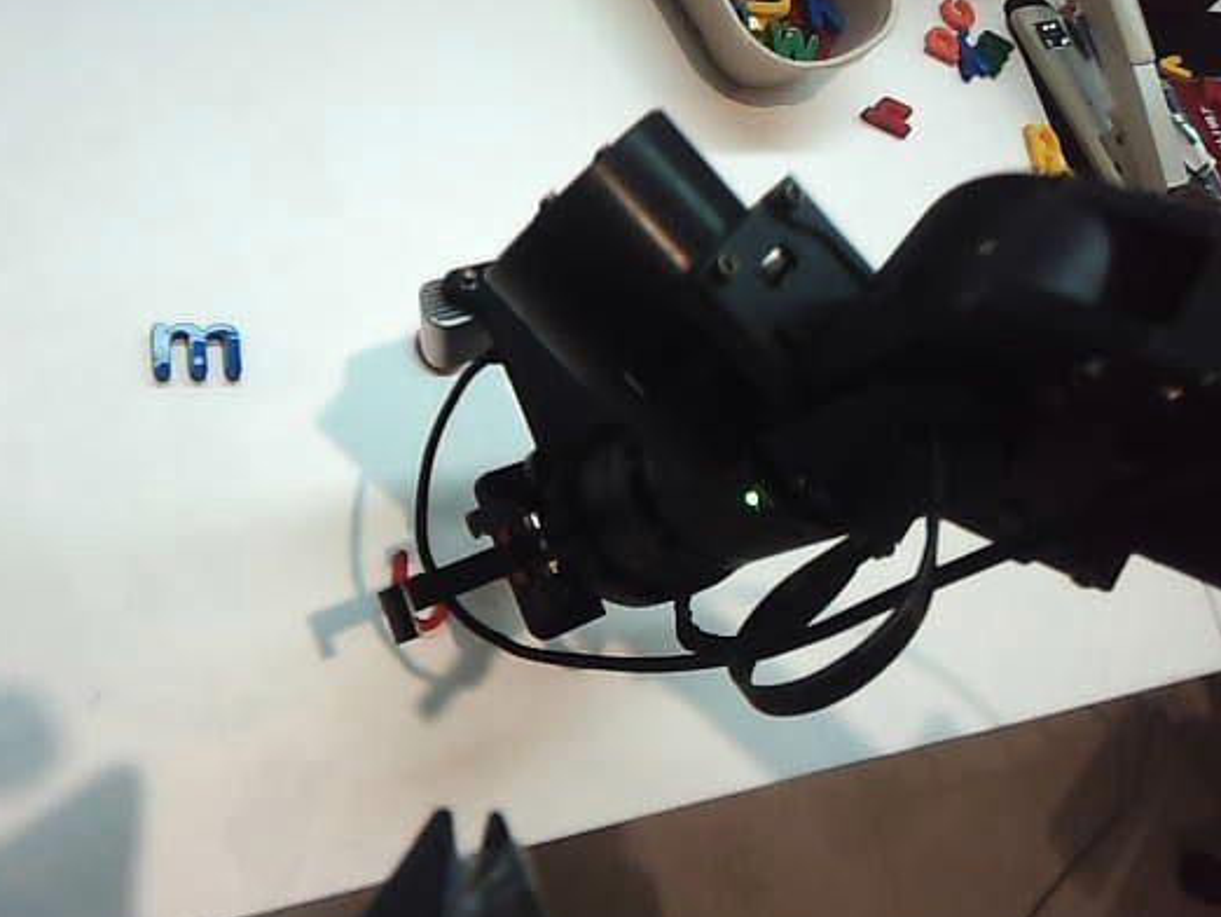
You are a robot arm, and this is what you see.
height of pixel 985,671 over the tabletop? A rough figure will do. 0 centimetres.
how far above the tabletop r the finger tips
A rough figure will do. 33 centimetres.
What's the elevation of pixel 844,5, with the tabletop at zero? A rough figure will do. 3 centimetres.
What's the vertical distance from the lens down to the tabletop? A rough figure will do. 42 centimetres.
